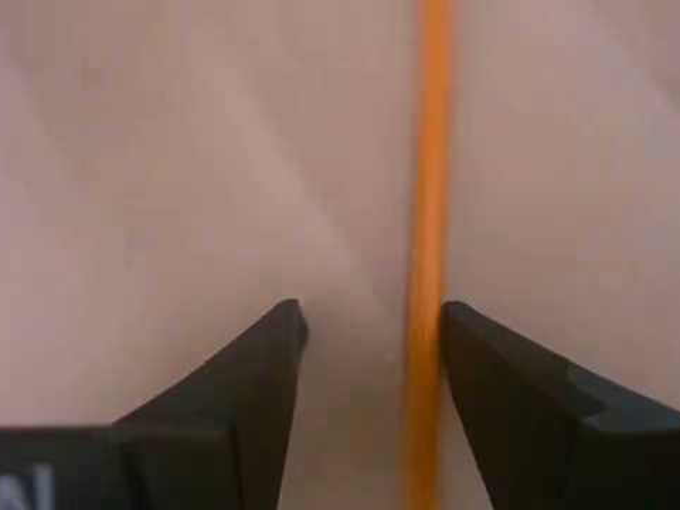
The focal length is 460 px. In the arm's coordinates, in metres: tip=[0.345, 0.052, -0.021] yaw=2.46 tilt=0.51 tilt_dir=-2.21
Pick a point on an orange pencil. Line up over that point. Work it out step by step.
Orange pencil: at (425, 296)
Going straight down, the gripper lands at: (373, 332)
Gap right in the image ≈ 0.012 m
Gap up in the image ≈ 0.008 m
Image right, in the arm's axes = (cos(yaw), sin(yaw)) = (cos(2.46), sin(2.46)) = (-0.777, 0.630)
Image up, in the arm's axes = (-sin(yaw), cos(yaw)) = (-0.630, -0.777)
Move = gap right * image right + gap up * image up = 0.012 * (-0.777, 0.630) + 0.008 * (-0.630, -0.777) = (-0.014, 0.001) m
Goal = tip + move = (0.345, 0.052) + (-0.014, 0.001) = (0.331, 0.053) m
Length of the move = sqrt((-0.014)^2 + 0.001^2) = 0.014 m
Already lined up (within 0.02 m)? 0.014 < 0.02, so yes
